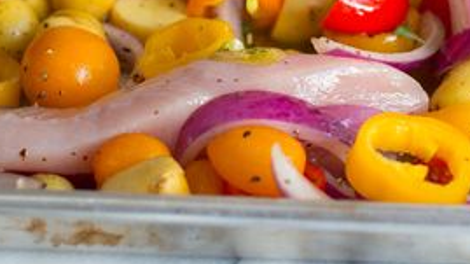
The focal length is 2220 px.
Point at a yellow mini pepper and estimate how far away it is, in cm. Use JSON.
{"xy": [411, 159], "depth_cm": 67.9}
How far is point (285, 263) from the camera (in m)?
0.65
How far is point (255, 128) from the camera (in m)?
0.67
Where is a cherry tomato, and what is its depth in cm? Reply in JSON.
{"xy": [252, 158], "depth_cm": 65.9}
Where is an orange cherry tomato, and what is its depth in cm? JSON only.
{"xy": [69, 67], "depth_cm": 71.6}
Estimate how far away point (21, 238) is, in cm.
64.9
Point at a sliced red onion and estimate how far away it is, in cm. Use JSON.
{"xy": [261, 114], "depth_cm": 66.7}
